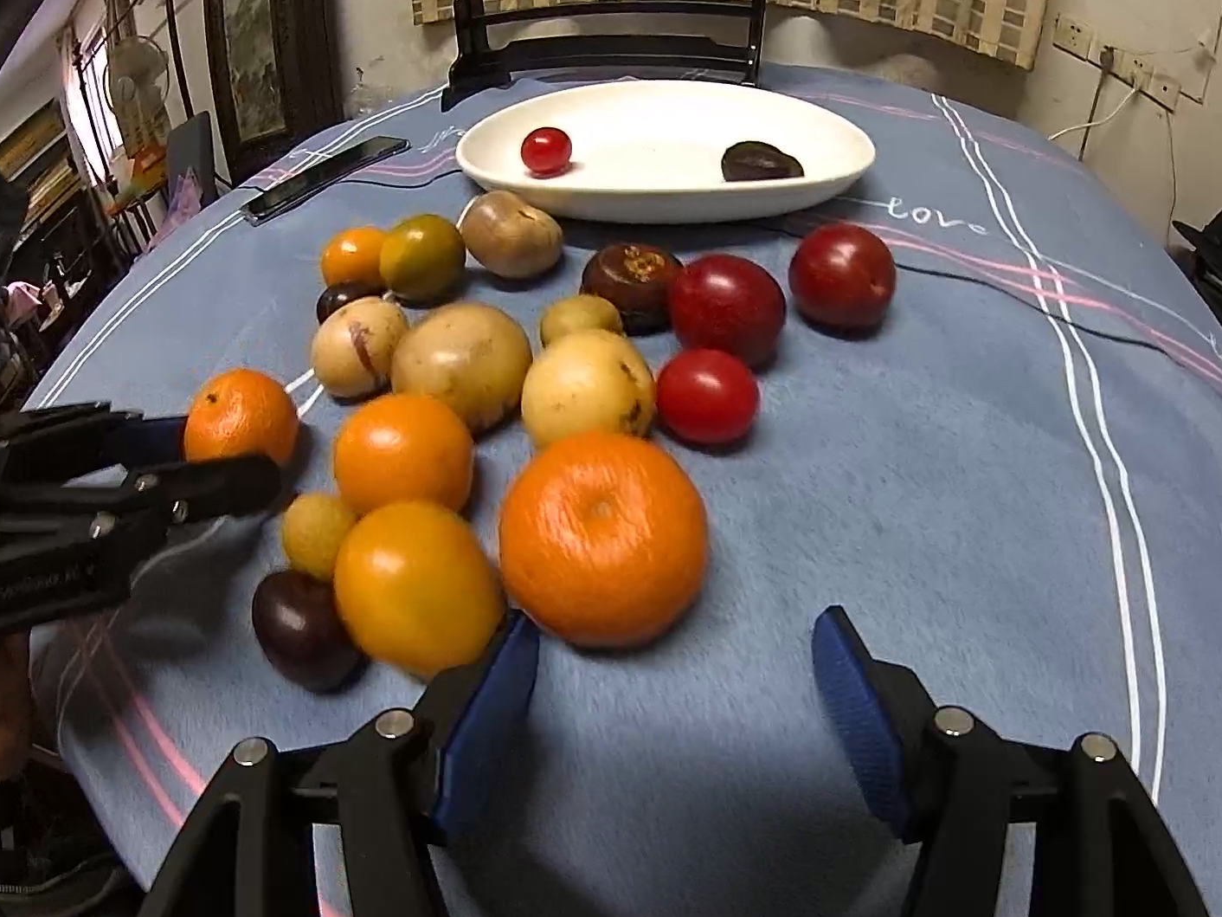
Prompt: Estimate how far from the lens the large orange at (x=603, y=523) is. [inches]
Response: 3.9 inches

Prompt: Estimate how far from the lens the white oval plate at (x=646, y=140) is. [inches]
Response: 12.3 inches

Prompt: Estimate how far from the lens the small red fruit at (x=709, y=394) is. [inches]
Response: 5.6 inches

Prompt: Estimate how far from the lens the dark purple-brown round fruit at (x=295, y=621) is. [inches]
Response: 3.7 inches

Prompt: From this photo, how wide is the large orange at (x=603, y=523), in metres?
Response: 0.042 metres

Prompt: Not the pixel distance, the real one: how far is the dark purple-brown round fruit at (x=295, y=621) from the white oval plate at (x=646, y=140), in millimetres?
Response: 349 millimetres

